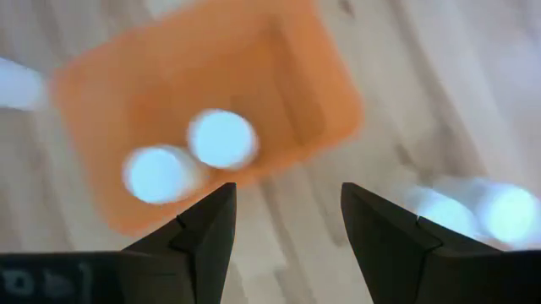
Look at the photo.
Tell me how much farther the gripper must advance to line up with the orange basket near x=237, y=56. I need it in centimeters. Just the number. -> 16.9
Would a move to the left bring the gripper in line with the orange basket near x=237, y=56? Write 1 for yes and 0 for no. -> 1
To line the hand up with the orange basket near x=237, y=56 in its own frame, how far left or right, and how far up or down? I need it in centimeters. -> 3.9 left, 4.9 up
